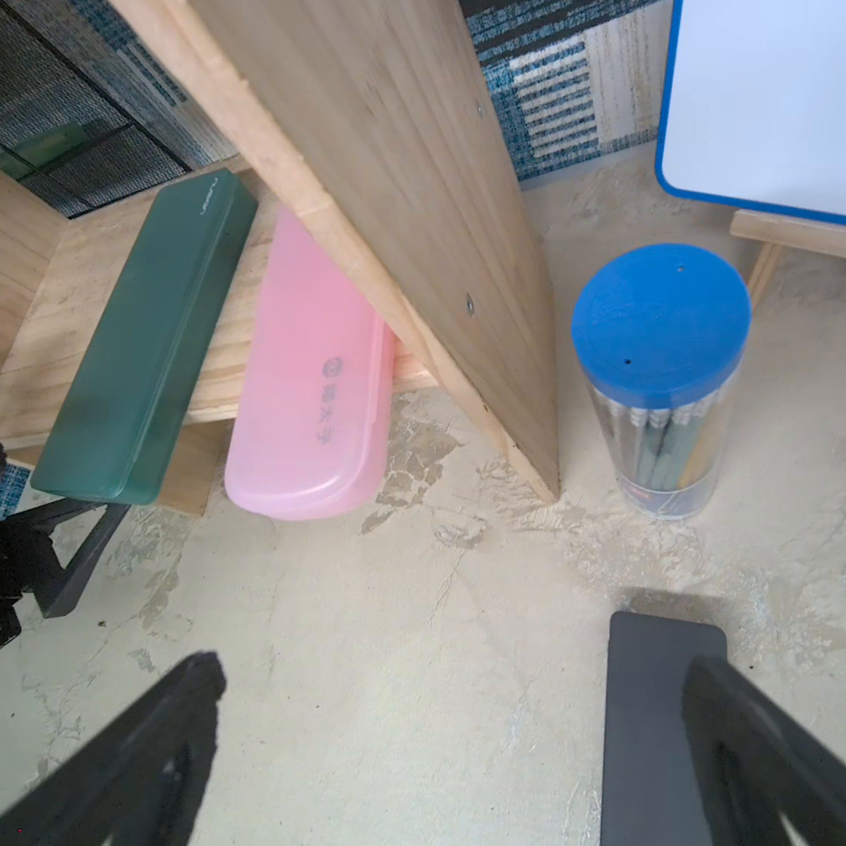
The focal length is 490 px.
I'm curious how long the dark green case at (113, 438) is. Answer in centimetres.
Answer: roughly 20.0 centimeters
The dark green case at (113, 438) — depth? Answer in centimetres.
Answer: roughly 25.8 centimeters
